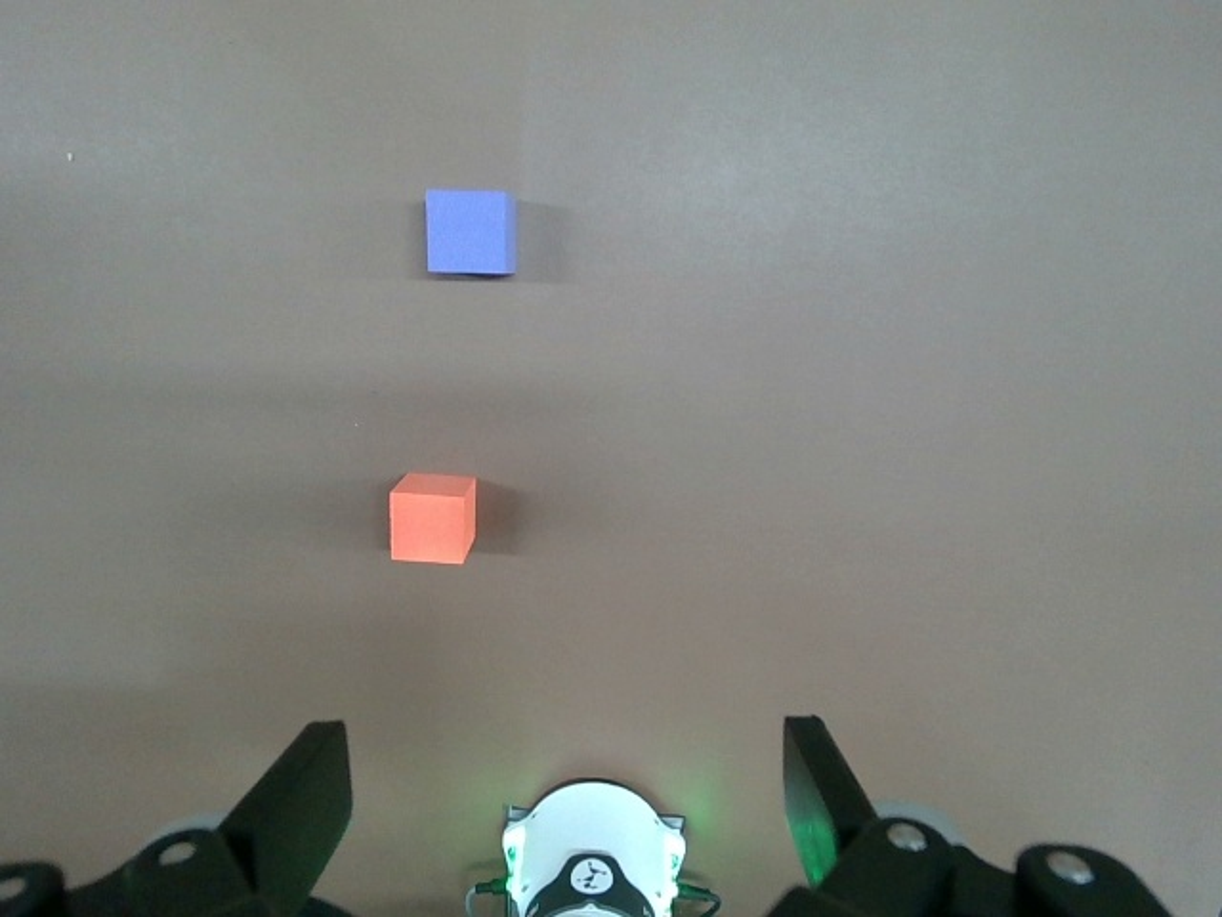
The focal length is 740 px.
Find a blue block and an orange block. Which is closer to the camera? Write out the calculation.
Blue block: pixel (472, 224), depth ~ 55.6 cm
Orange block: pixel (430, 505), depth ~ 61.4 cm
Depths: 55.6 < 61.4
Answer: blue block
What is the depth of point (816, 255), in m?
0.61
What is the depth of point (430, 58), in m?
0.58
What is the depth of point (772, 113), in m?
0.59
